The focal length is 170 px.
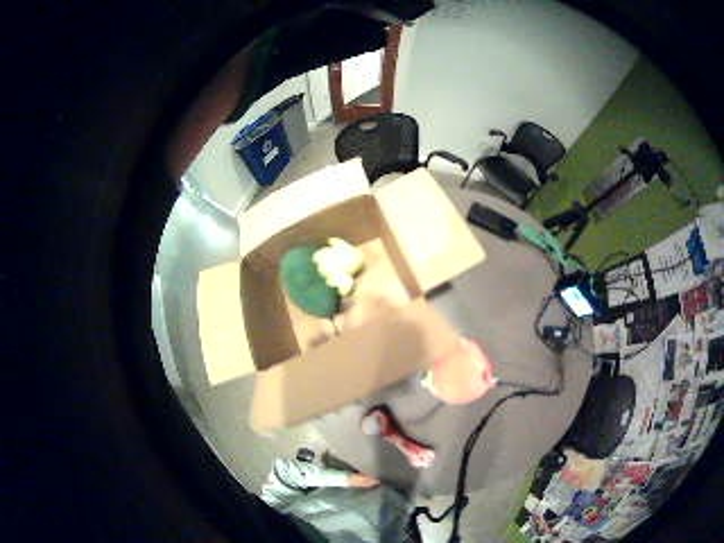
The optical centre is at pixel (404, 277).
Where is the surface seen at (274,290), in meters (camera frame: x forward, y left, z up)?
(0.350, 0.315, -0.032)

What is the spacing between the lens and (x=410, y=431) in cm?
30.1

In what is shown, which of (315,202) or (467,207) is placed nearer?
(315,202)

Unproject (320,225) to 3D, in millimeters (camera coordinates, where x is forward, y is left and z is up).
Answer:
(302, 164, 102)

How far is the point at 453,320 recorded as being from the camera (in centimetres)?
37.7

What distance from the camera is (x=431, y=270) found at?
23.9cm

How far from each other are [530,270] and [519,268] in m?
0.04

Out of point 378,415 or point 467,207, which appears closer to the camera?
point 378,415

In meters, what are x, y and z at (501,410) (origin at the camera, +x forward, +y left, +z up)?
(0.311, -0.236, -0.328)

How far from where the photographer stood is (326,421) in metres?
0.30

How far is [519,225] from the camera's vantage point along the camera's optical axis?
1.447ft

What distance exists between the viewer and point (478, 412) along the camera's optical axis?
1.014 ft

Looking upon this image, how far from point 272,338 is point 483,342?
45.8 cm

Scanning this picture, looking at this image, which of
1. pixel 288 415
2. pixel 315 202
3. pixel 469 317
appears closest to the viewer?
pixel 288 415

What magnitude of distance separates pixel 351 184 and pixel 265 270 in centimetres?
28.6

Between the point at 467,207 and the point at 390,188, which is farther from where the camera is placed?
the point at 467,207

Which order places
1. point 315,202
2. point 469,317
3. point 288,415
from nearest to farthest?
1. point 288,415
2. point 315,202
3. point 469,317

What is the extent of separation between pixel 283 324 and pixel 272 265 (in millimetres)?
139

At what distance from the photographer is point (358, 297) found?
1.239ft

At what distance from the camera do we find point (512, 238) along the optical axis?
430mm

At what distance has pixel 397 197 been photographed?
0.920 ft

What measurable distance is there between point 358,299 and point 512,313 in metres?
0.38

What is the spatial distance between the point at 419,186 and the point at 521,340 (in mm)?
426
